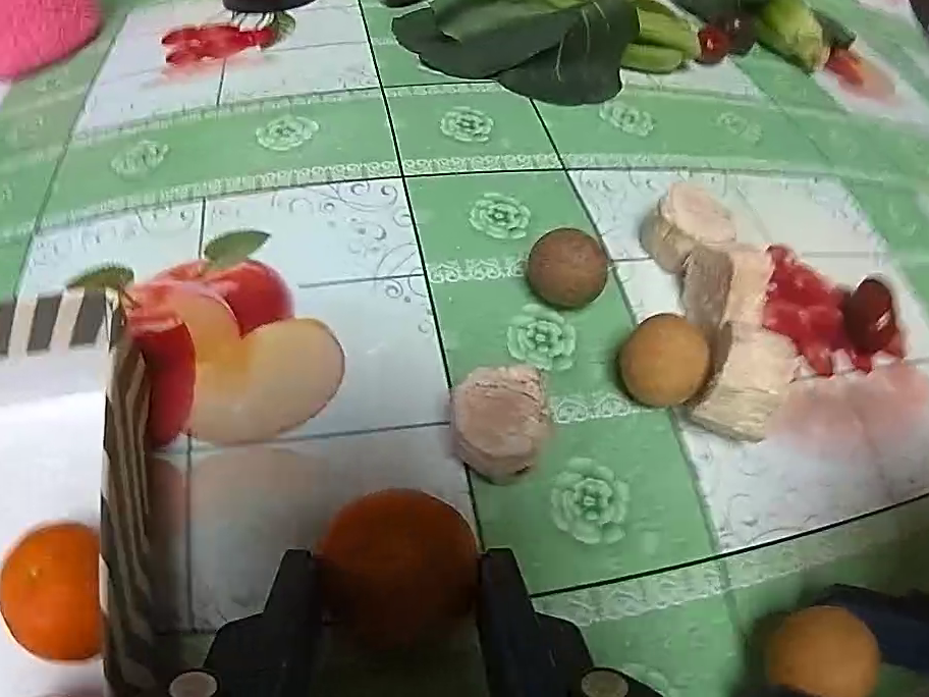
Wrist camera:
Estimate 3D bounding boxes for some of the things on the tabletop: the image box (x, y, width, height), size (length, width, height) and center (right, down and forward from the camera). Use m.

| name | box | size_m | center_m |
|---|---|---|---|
| beige cylindrical chunk | [687, 323, 111, 118] | [0.022, 0.022, 0.027] | [0.070, 0.011, 0.151] |
| beige cylindrical chunk | [450, 366, 102, 117] | [0.023, 0.021, 0.019] | [0.008, 0.019, 0.144] |

